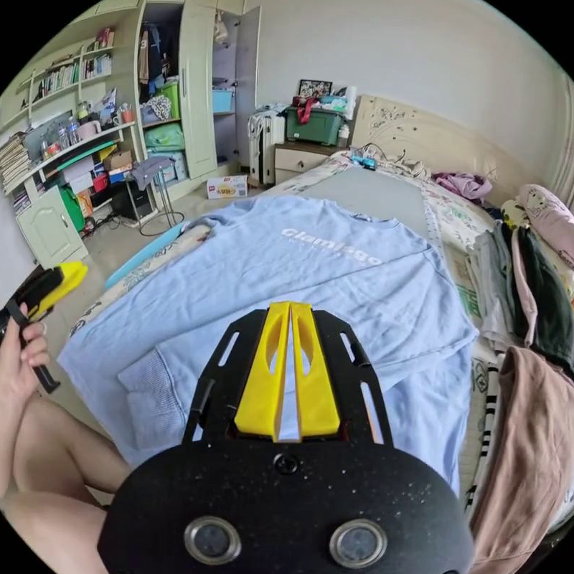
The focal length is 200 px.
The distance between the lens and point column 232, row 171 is 260.8 cm.
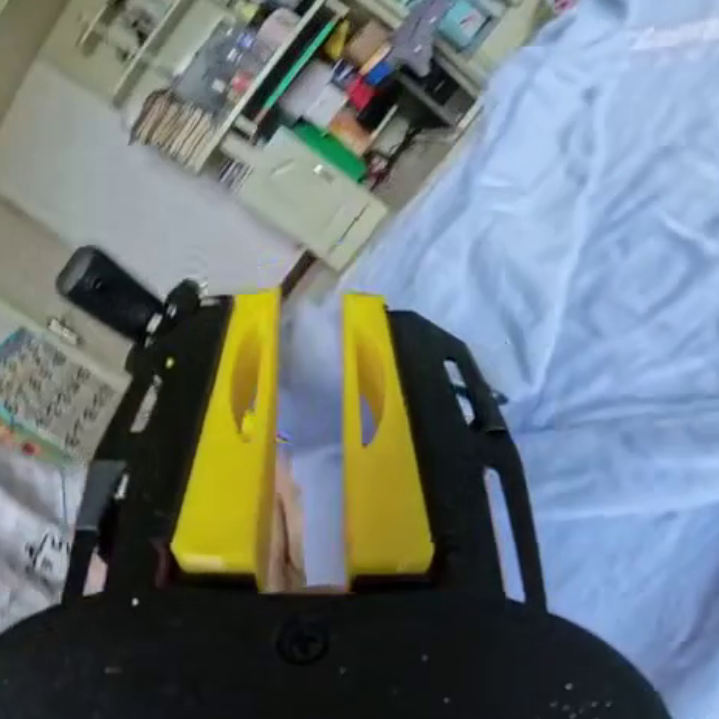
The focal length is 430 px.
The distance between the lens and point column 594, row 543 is 16.9 cm.
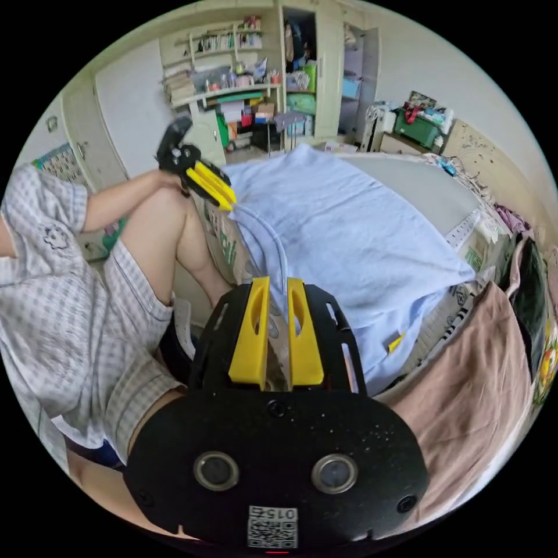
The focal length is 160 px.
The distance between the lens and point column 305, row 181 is 38.8 cm.
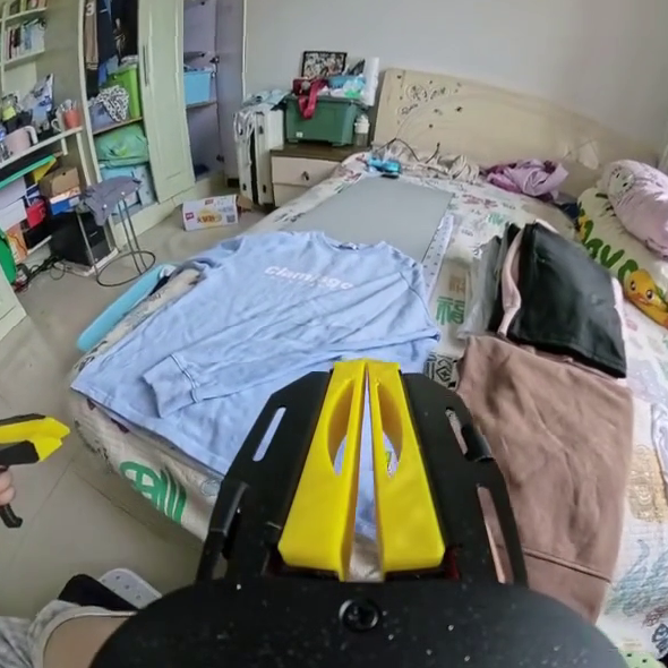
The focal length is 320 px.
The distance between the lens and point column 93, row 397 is 53.2 cm.
